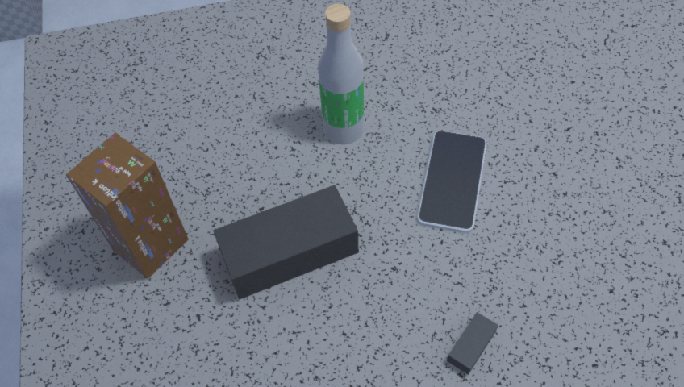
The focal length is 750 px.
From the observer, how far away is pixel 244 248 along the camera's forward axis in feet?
3.050

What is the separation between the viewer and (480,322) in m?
0.910

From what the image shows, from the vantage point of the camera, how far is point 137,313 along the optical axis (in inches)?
37.57

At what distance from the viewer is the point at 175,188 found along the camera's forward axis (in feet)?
3.456

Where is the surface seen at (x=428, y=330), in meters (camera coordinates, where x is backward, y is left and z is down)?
(-0.930, -0.108, 0.170)

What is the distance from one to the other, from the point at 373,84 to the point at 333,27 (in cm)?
24.7

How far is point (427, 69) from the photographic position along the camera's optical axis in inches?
45.46

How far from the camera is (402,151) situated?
1.075 meters

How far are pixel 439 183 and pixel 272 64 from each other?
33.6cm

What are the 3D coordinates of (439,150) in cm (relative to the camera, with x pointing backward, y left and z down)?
(-106.4, -13.8, -6.1)

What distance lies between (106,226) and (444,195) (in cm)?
44.3

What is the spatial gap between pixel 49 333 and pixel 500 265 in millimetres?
581

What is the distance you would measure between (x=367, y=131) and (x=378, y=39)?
0.183 m

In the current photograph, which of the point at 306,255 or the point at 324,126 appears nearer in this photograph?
the point at 306,255

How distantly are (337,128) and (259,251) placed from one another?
0.227 metres

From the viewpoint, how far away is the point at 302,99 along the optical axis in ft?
3.711

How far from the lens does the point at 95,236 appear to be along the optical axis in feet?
3.333

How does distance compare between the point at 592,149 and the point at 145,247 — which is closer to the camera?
the point at 145,247

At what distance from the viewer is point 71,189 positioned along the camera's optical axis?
1.058 metres

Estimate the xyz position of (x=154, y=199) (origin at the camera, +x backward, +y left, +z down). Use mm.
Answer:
(-891, 223, 7)

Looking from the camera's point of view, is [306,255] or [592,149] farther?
[592,149]
